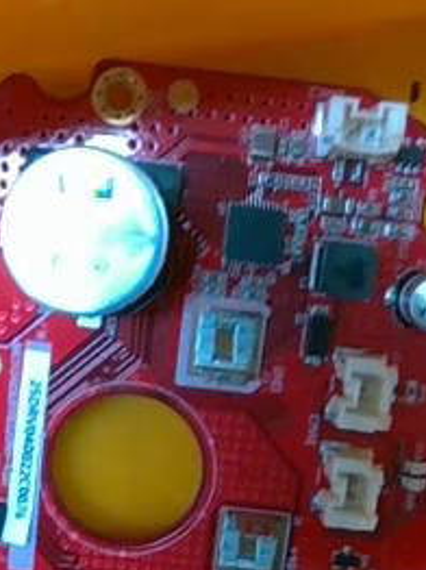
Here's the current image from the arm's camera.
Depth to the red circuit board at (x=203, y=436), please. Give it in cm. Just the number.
9.9
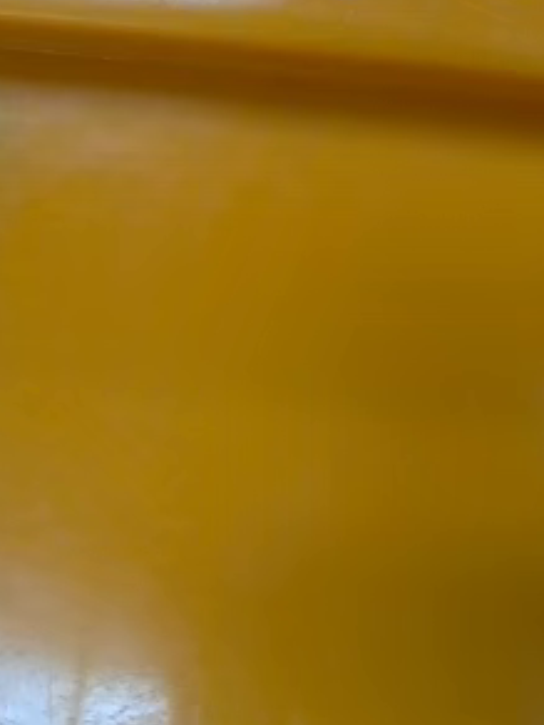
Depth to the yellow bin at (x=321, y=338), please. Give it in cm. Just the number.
23.9
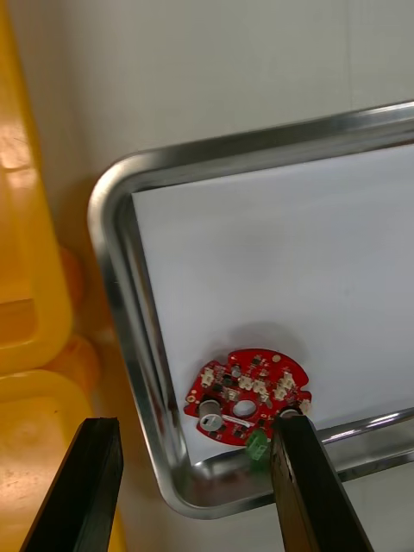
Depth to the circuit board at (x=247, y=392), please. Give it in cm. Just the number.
24.8
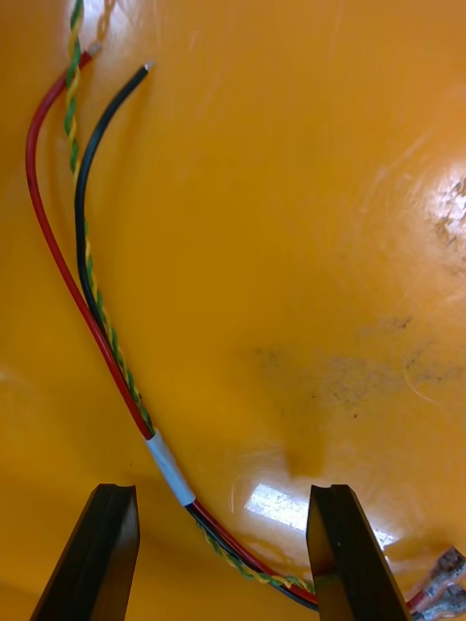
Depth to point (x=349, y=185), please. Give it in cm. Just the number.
8.9
